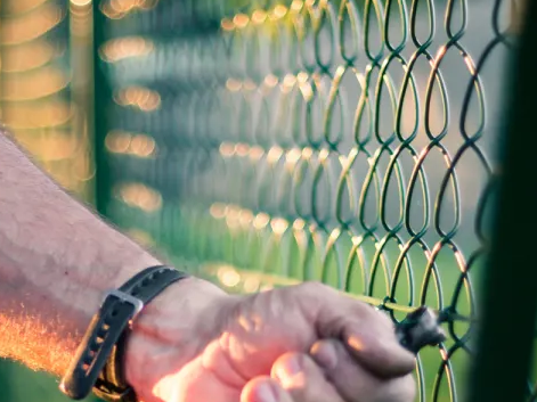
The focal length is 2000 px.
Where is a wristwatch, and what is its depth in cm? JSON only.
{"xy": [113, 337], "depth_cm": 94.2}
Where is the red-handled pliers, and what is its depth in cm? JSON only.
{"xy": [407, 335], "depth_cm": 83.4}
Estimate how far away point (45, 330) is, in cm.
97.2
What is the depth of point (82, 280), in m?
0.959
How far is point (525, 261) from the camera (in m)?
0.680
